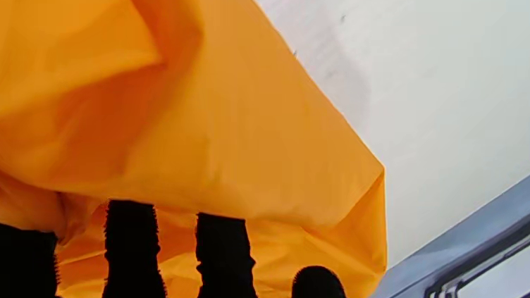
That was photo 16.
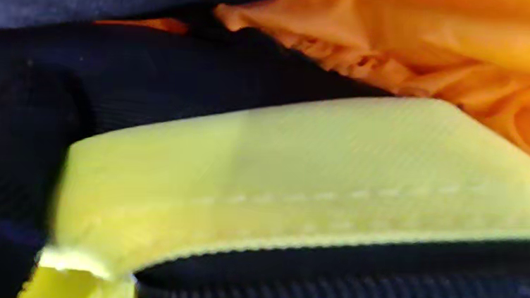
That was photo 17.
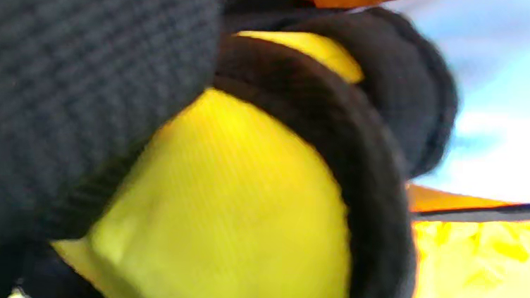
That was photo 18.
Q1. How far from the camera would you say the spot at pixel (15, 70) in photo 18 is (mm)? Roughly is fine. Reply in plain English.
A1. From where the picture was taken, the spot at pixel (15, 70) in photo 18 is about 41 mm away.

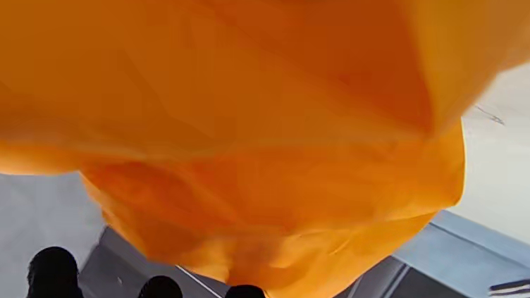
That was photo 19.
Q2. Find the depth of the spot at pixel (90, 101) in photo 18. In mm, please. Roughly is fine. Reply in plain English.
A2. The spot at pixel (90, 101) in photo 18 lies at roughly 48 mm from the camera.

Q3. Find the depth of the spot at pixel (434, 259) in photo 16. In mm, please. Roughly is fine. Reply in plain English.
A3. In camera coordinates, the spot at pixel (434, 259) in photo 16 has a depth of 437 mm.

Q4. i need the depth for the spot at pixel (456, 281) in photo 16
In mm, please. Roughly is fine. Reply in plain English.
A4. The scene depth at the spot at pixel (456, 281) in photo 16 is 432 mm.

